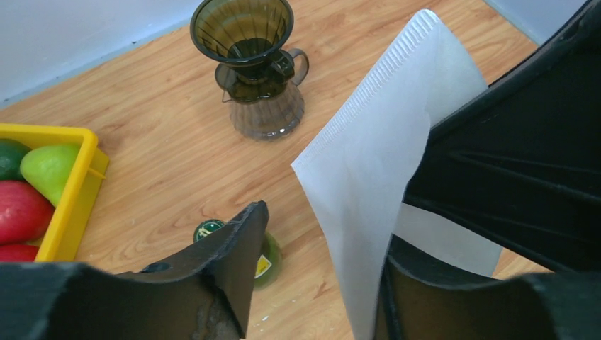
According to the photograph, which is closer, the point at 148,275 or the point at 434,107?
the point at 148,275

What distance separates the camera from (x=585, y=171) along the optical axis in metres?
0.08

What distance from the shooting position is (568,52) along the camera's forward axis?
0.231 ft

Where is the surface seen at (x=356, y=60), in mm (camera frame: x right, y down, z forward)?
(83, -184, 500)

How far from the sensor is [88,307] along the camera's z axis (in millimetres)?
35

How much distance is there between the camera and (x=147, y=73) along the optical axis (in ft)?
1.66

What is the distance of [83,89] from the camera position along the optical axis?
0.50 meters

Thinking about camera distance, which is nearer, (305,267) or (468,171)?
(468,171)

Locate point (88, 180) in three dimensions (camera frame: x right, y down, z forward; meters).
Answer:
(-0.287, 0.011, 0.399)

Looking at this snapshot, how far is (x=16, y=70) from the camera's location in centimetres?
48.8

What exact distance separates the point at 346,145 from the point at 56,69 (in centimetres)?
61.1

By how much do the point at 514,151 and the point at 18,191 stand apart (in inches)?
19.49

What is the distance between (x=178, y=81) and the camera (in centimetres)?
49.8

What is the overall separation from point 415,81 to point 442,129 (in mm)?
18

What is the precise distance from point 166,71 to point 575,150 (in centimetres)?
54.7

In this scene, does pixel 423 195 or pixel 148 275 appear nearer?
pixel 148 275

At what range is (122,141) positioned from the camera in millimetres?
458

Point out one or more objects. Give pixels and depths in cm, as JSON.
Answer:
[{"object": "white coffee filter", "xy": [383, 156], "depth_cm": 11.0}]
